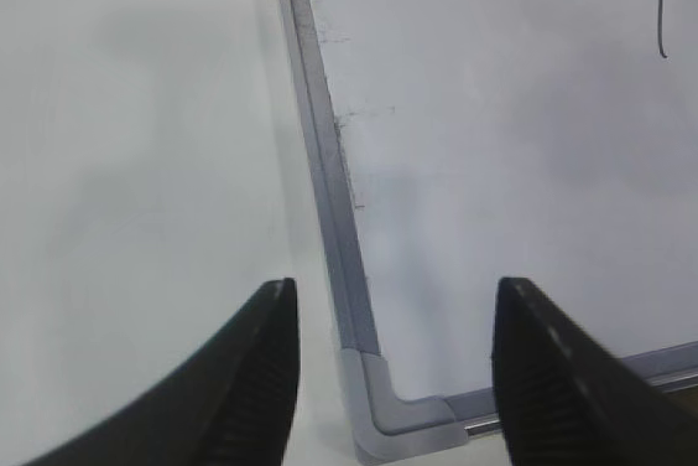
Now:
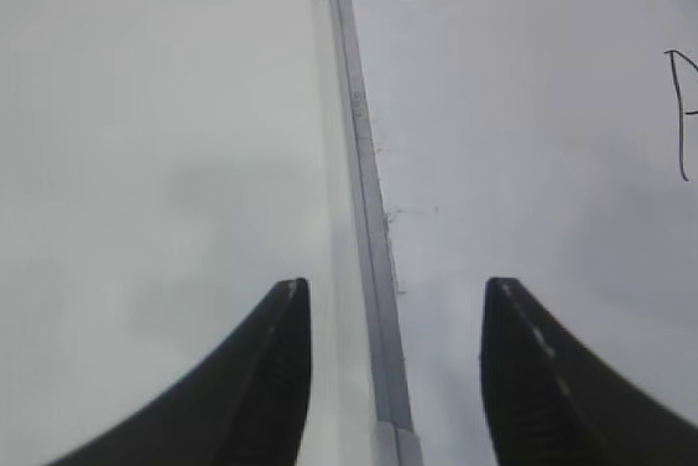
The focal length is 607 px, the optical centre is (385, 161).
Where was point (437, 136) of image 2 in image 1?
[390, 20]
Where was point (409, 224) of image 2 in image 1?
[363, 128]
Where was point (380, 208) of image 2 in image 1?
[330, 111]
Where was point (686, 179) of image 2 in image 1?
[664, 56]
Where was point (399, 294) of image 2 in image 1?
[356, 208]
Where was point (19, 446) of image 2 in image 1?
out of view
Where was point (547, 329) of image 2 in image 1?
on the gripper
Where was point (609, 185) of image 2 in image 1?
[582, 68]
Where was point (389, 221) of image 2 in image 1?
[340, 125]
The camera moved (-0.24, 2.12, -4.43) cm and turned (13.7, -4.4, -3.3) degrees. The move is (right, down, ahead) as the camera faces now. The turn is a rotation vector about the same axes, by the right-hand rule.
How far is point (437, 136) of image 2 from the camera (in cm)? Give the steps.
In image 1: (390, 20)
Lens distortion: small
Corrected for the turn = (390, 20) rotated by (-13.7, 4.4, 3.3) degrees = (440, 169)
Shift in y = 169 - 136 = 33 px
Pixels from centre = 169 - 161 = 8 px
Depth = (focal length · move down - pixels from centre · move ahead) / shift = (607 · 2.12 - 8 · (-4.43)) / 33 = (1286.84 - (-35.44)) / 33 = 1322.28 / 33 = 40.1 cm
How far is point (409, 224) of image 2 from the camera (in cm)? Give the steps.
In image 1: (363, 128)
Lens distortion: small
Corrected for the turn = (363, 128) rotated by (-13.7, 4.4, 3.3) degrees = (408, 275)
Shift in y = 275 - 224 = 51 px
Pixels from centre = 275 - 161 = 114 px
Depth = (focal length · move down - pixels from centre · move ahead) / shift = (607 · 2.12 - 114 · (-4.43)) / 51 = (1286.84 - (-505.02)) / 51 = 1791.86 / 51 = 35.1 cm
